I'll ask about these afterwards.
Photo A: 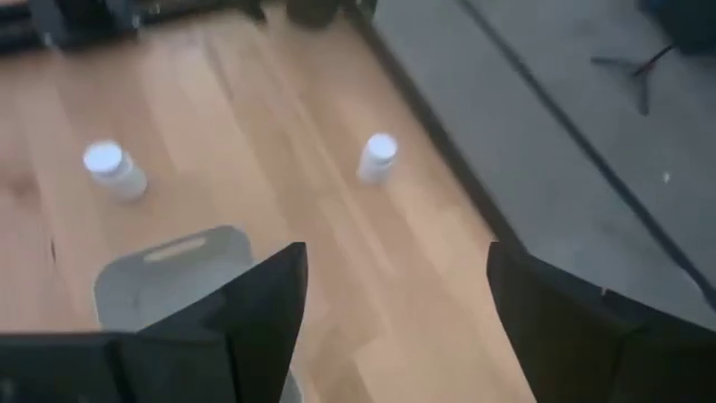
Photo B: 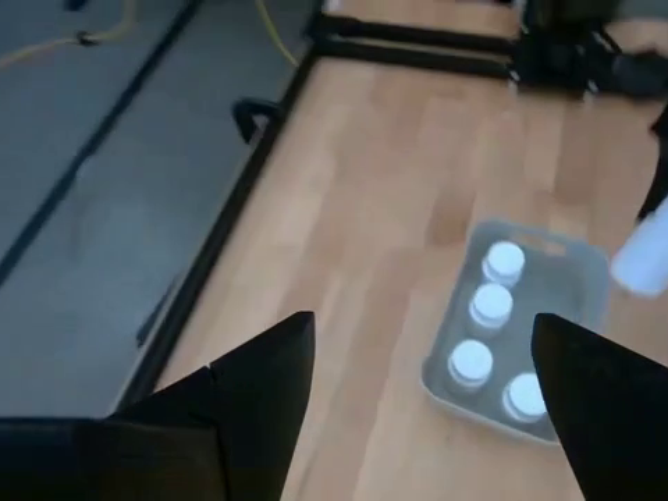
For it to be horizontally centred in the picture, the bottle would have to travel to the left.
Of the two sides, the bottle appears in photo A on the left.
